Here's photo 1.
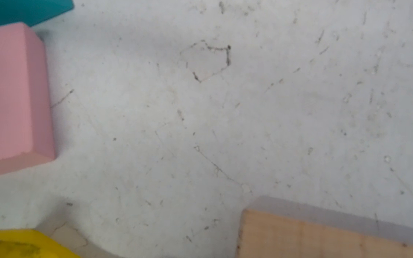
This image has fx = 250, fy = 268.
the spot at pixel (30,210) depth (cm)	10.6
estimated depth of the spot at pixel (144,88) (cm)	12.4
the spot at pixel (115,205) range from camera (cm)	10.6
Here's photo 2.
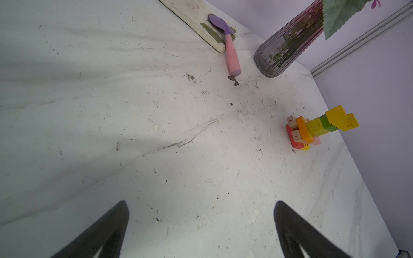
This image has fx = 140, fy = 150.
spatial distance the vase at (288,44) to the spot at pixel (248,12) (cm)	20.4
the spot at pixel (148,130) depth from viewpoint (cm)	19.5
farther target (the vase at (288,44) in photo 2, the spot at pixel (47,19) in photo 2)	vase at (288,44) in photo 2
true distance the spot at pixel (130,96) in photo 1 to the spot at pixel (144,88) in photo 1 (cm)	0.8
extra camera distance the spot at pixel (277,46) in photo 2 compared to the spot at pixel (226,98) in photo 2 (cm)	10.2
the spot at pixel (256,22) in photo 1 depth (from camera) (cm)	13.6
